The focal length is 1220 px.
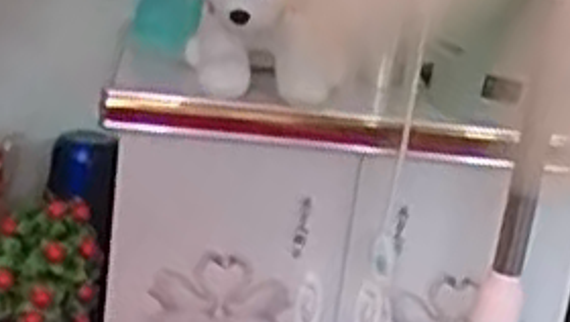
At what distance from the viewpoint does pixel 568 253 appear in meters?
1.189

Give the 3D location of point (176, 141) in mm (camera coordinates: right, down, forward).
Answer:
(-112, -20, 1253)

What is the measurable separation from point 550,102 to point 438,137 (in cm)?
17.1

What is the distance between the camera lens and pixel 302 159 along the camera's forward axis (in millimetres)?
1247

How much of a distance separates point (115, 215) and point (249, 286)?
16.2 cm

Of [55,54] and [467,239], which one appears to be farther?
[55,54]

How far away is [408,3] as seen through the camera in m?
1.189

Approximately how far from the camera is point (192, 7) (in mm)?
1347

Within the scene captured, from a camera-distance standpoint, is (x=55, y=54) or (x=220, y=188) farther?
(x=55, y=54)

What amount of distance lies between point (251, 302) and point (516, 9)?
45.7cm

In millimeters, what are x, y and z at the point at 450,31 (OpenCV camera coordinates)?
(159, -124, 1179)

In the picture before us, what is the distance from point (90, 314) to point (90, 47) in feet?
0.994

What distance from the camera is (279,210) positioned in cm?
127.7

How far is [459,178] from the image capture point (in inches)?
48.21

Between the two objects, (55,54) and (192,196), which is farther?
(55,54)

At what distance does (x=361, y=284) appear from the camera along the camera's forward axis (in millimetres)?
1278

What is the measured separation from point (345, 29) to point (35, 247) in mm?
410

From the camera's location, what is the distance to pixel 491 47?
1128 millimetres

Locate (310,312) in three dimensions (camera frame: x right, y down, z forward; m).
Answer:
(0.027, 0.162, 1.305)

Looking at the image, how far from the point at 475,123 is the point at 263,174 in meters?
0.222

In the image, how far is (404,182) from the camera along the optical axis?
4.073ft
